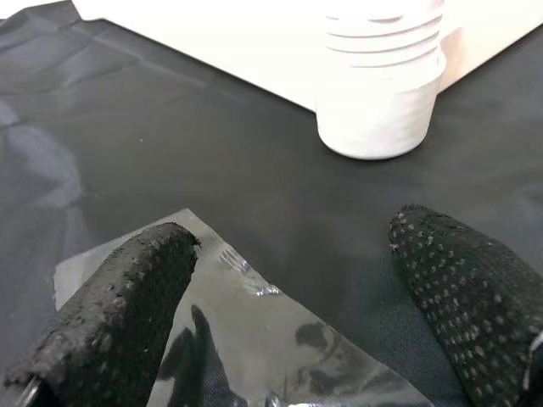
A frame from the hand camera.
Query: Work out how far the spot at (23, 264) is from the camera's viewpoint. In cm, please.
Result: 15.3cm.
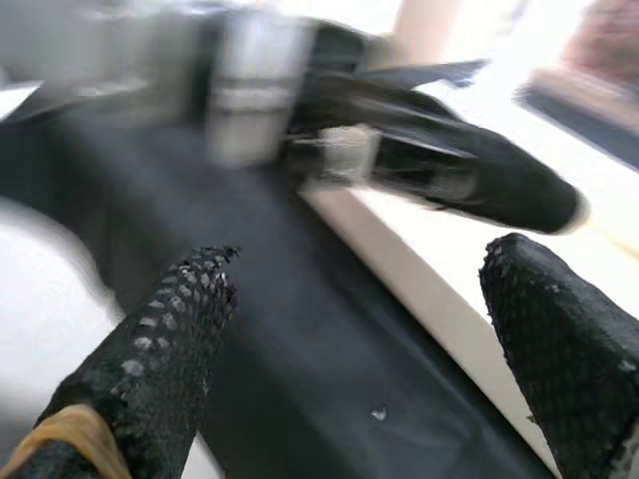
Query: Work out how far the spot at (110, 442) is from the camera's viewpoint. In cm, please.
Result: 5.5cm.
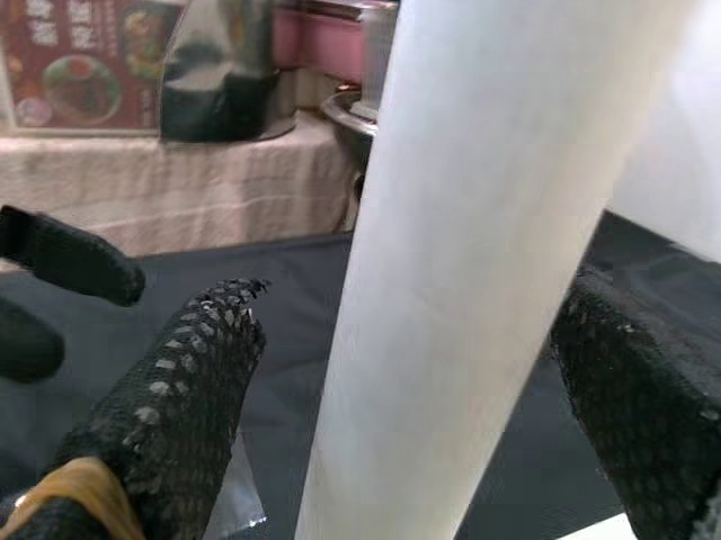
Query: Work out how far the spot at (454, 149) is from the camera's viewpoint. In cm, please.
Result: 5.9cm.
